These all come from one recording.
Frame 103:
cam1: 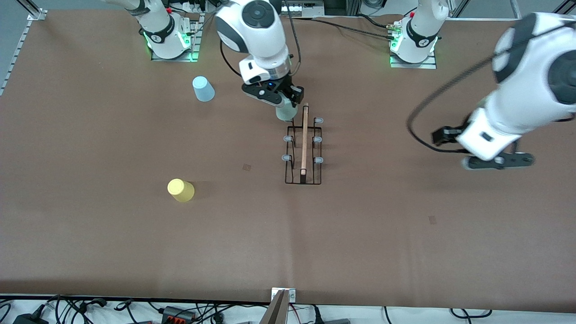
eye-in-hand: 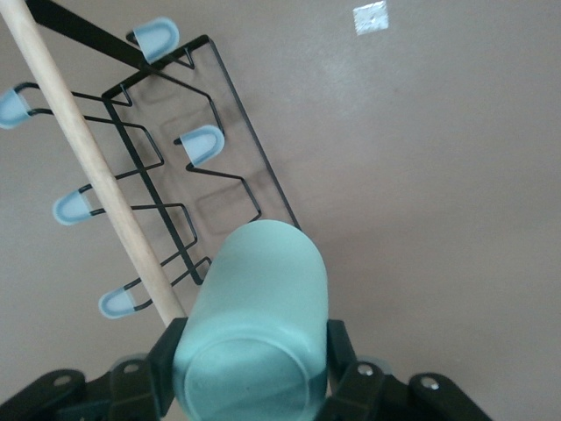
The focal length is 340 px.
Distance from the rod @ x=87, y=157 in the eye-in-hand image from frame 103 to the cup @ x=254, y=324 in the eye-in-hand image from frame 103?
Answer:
approximately 12.5 cm
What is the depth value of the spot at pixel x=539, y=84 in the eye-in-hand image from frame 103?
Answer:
approximately 30.6 cm
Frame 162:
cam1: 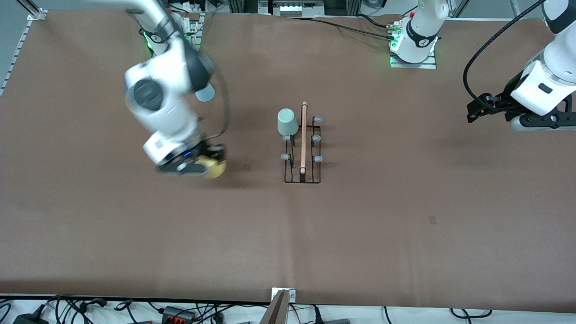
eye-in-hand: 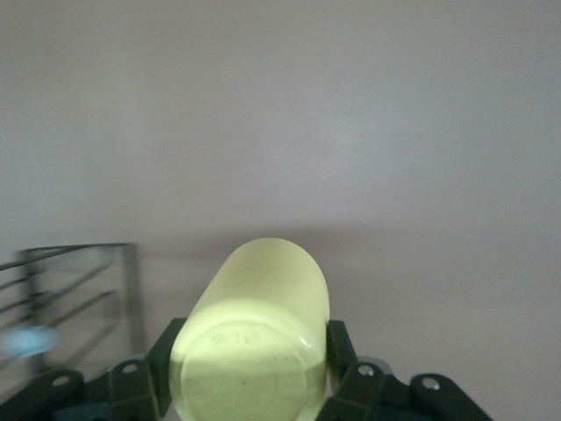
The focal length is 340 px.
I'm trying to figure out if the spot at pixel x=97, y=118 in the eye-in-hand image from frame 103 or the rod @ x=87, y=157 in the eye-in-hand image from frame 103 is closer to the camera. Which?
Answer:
the rod @ x=87, y=157 in the eye-in-hand image from frame 103
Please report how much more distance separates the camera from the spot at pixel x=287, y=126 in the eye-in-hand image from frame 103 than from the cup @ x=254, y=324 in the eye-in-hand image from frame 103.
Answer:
approximately 22.7 cm
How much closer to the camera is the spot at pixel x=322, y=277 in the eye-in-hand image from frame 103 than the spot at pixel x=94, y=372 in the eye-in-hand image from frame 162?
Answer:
22.8 cm
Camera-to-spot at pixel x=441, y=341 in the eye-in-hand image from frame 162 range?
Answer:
approximately 36.6 cm
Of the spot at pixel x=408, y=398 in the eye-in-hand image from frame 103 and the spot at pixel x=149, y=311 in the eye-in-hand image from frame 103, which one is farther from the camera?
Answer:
the spot at pixel x=149, y=311 in the eye-in-hand image from frame 103
